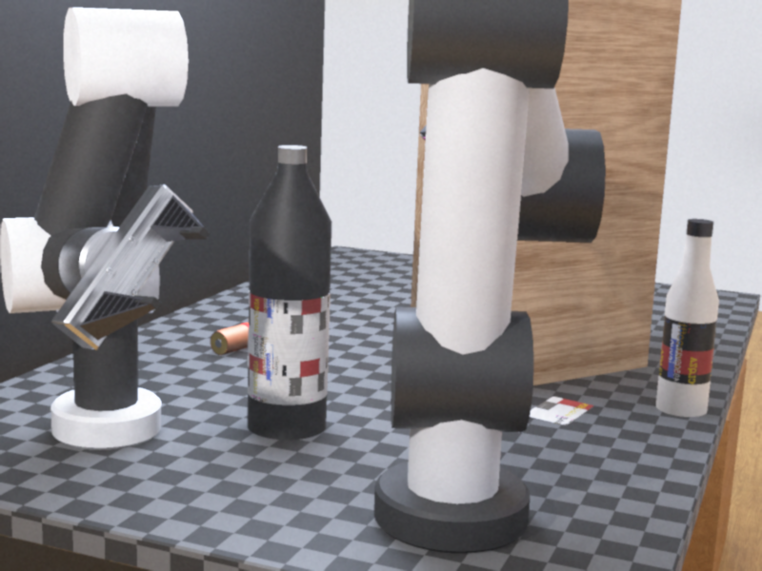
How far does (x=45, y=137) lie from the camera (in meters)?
1.470

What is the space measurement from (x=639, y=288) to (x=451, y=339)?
619mm

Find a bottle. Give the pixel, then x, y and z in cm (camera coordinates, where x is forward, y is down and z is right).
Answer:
(690, 328), at (133.6, 5.1, 36.1)

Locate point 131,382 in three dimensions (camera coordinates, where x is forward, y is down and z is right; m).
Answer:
(1.212, 0.102, -0.264)

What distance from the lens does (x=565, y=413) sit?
1.352 meters

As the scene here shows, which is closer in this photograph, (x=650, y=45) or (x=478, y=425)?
(x=478, y=425)

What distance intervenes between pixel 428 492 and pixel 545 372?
1.595ft

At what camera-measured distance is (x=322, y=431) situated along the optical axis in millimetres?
1261

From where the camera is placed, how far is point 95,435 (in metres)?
1.179

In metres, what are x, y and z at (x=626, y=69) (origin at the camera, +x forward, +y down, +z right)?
(1.422, -0.268, 0.305)

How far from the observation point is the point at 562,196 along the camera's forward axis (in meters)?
1.038

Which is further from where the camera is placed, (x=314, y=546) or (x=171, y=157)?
(x=171, y=157)

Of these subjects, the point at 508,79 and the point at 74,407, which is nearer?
the point at 508,79

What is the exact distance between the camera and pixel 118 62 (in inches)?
39.67

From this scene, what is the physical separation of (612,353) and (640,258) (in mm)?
131

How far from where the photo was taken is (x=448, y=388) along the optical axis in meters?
0.966

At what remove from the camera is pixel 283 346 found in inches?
47.66

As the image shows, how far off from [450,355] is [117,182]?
353 mm
